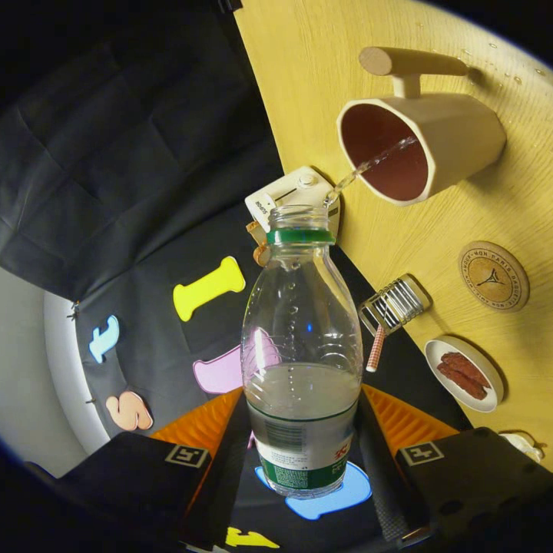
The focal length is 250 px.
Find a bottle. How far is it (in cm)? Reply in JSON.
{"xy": [302, 332], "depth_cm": 10.3}
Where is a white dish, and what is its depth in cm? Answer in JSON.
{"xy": [445, 344], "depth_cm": 36.1}
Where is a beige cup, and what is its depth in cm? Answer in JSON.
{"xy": [452, 124], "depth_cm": 8.3}
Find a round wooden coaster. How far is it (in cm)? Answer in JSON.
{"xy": [493, 273], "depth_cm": 21.5}
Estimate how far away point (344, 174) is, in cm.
39.0
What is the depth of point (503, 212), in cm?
16.6
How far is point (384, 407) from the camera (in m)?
0.108
